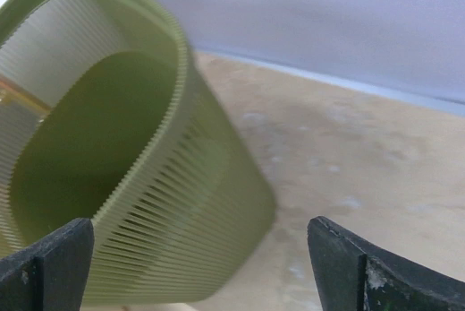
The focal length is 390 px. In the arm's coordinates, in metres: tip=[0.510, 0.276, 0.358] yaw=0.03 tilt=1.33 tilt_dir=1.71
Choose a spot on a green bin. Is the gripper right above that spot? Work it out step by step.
Green bin: pixel (71, 127)
Where the gripper would land: (325, 305)
Offset right in the picture ≈ -0.238 m
Offset up in the picture ≈ 0.194 m
Picture right, in the arm's axes = (cos(yaw), sin(yaw)) = (cos(0.03), sin(0.03)) = (1.000, 0.030)
Picture up, in the arm's axes = (-sin(yaw), cos(yaw)) = (-0.030, 1.000)
Move = offset right × picture right + offset up × picture up = -0.238 × (1.000, 0.030) + 0.194 × (-0.030, 1.000) = (-0.244, 0.187) m
Goal = tip + move = (0.510, 0.276) + (-0.244, 0.187) = (0.266, 0.463) m
Distance to move = √((-0.244)² + 0.187²) = 0.307 m
Lined up (within 0.02 m)? 0.307 ≥ 0.02, so no
